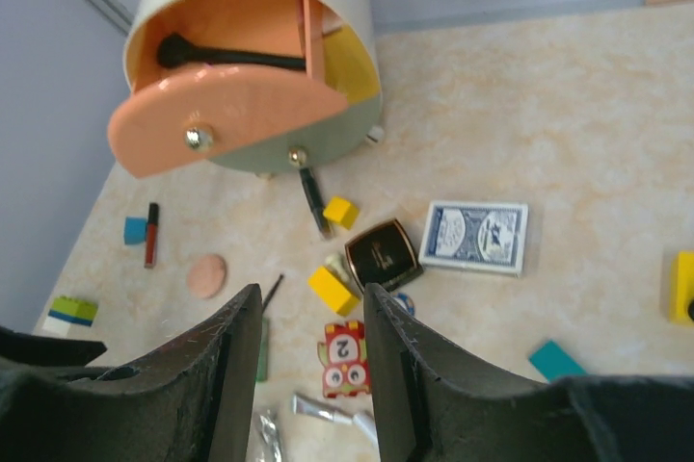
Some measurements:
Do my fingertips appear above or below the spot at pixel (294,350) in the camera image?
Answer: Above.
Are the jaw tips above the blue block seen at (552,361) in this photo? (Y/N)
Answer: Y.
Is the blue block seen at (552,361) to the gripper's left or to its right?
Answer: right
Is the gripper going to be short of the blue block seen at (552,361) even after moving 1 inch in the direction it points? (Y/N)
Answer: Y.
